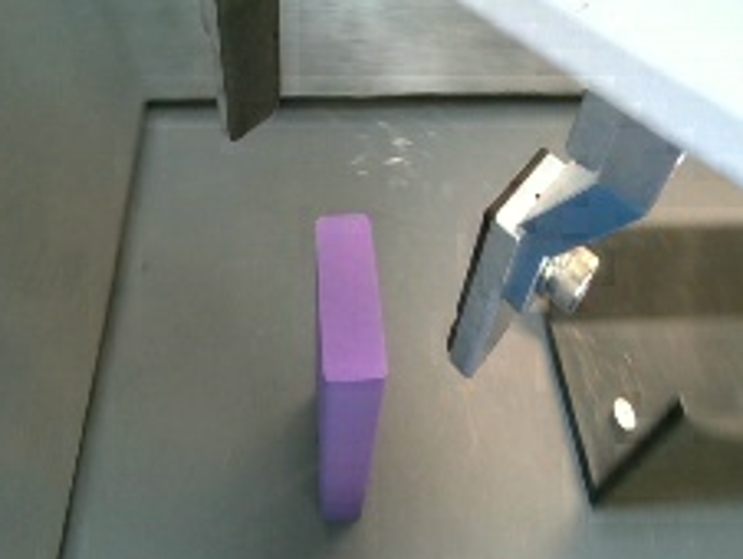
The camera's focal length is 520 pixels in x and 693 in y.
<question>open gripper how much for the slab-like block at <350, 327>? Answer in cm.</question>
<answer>2.1</answer>
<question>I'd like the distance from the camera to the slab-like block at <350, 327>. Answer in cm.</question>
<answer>17.1</answer>
